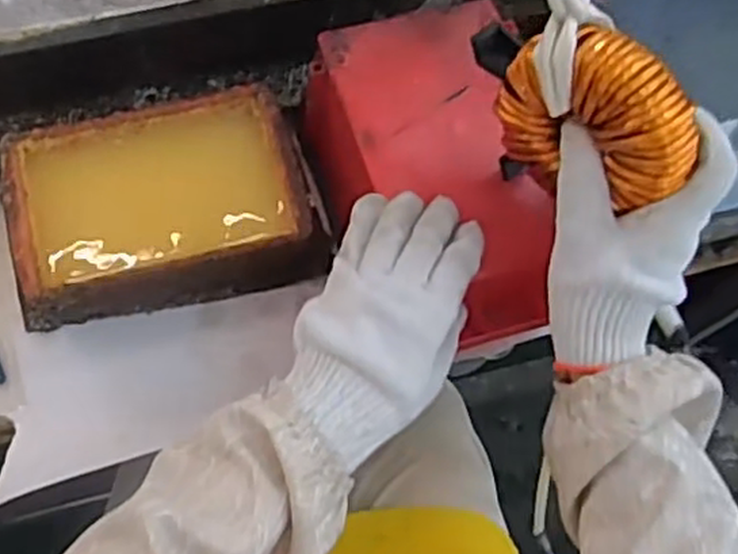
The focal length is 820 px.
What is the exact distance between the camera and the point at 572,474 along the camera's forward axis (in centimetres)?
45.3

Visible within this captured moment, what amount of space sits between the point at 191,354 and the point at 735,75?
0.53m

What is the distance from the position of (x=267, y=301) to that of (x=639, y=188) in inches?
10.98

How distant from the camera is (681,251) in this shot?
0.45m

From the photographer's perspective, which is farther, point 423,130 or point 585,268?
point 423,130

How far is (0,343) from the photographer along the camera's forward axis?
56.9cm

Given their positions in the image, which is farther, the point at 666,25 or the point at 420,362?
the point at 666,25

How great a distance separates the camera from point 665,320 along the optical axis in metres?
0.59

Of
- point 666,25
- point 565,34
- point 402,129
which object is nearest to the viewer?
point 565,34

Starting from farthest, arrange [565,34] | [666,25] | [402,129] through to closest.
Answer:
[666,25], [402,129], [565,34]

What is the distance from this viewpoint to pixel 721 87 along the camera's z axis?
2.436ft

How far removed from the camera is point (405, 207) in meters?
0.51

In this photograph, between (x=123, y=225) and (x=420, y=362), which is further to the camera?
(x=123, y=225)

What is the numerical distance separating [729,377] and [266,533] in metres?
1.31

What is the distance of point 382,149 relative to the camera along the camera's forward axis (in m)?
0.55

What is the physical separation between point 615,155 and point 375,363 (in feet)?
0.54

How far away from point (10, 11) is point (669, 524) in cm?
55.1

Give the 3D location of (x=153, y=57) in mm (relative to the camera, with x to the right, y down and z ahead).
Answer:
(-169, -172, 628)

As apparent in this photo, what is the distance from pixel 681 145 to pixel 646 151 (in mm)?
17

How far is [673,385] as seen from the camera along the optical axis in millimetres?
435

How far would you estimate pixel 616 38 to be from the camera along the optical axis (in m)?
0.43

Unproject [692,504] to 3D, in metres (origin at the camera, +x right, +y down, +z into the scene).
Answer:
(0.155, 0.110, 0.420)

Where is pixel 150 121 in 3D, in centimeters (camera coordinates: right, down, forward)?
(-16.1, -11.5, 59.1)
